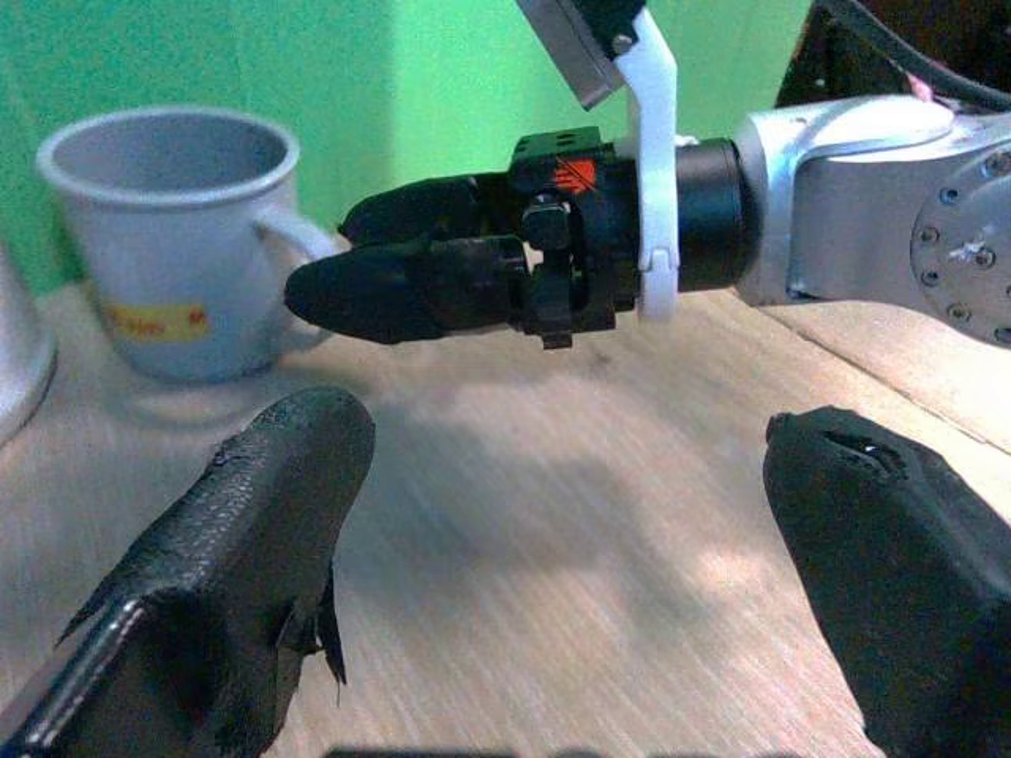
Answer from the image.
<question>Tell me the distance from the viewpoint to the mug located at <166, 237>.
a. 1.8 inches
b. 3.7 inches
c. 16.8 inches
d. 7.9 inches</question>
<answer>d. 7.9 inches</answer>
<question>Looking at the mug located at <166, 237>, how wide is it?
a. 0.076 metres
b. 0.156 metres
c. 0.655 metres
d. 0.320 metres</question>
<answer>a. 0.076 metres</answer>
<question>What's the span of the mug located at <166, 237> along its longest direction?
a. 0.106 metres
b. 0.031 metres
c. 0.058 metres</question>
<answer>a. 0.106 metres</answer>
